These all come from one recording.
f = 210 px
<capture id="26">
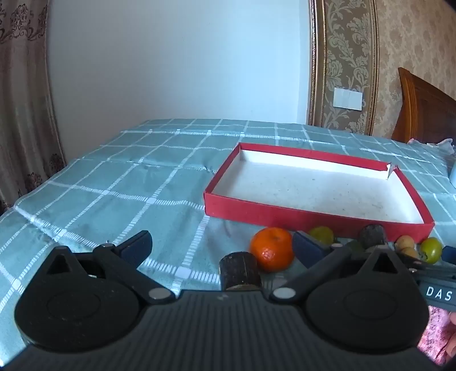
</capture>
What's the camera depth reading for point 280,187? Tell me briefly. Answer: It's 31 centimetres away.
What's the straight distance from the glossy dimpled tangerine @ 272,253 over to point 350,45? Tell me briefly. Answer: Roughly 98 centimetres in a straight line.
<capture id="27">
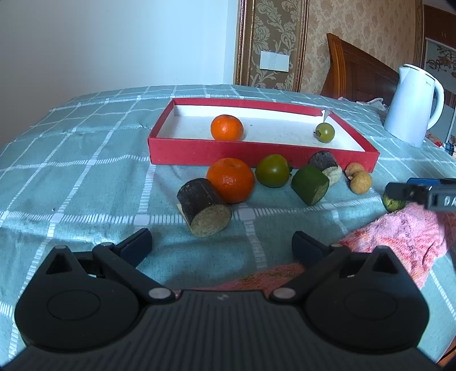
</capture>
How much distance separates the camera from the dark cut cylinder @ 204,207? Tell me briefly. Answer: Close to 14 centimetres.
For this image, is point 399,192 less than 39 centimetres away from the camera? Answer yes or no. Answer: yes
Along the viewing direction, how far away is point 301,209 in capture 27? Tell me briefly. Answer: About 19 centimetres from the camera.
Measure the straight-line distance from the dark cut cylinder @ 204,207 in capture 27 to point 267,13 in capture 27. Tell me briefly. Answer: roughly 97 centimetres
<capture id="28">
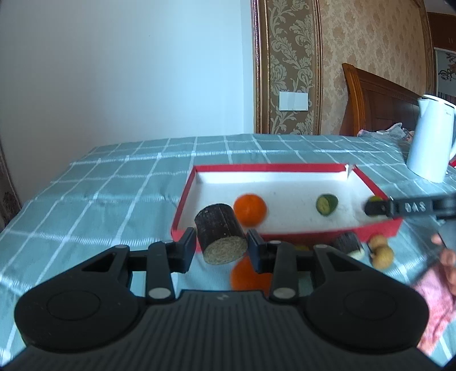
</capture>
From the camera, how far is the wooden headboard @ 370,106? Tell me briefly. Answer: Close to 102 centimetres.
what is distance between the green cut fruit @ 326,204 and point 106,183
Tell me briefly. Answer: They're about 41 centimetres apart.
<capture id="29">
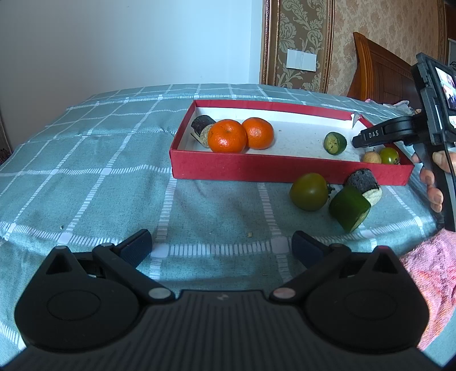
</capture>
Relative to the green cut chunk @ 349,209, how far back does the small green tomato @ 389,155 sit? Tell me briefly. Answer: 7 centimetres, approximately.
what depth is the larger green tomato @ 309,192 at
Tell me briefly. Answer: That's 17 centimetres.
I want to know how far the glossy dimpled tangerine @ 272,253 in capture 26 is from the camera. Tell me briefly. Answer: Somewhere near 17 centimetres.
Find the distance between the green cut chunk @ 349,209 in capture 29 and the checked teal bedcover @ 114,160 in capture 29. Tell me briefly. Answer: Best guess: 26 centimetres.
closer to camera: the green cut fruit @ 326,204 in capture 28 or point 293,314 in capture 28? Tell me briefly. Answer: Point 293,314 in capture 28 is the nearer one.
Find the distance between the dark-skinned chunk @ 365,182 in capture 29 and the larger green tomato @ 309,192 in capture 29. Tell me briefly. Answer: approx 6 centimetres
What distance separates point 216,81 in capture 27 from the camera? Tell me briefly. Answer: 91 centimetres or so.
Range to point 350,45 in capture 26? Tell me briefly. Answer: Maybe 67 centimetres.
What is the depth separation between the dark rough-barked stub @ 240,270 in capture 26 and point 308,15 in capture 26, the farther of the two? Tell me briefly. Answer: Approximately 47 centimetres.
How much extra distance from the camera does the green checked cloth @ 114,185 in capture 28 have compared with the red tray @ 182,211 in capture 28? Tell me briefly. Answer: Something like 11 centimetres.
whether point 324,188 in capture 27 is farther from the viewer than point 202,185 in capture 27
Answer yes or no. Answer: yes
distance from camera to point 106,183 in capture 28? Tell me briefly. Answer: Depth: 39 centimetres.
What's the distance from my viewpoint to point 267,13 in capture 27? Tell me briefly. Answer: The depth is 71 centimetres.
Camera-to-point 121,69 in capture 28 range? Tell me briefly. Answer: It's roughly 70 centimetres from the lens.
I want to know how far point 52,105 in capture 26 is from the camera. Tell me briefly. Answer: 76 centimetres from the camera.
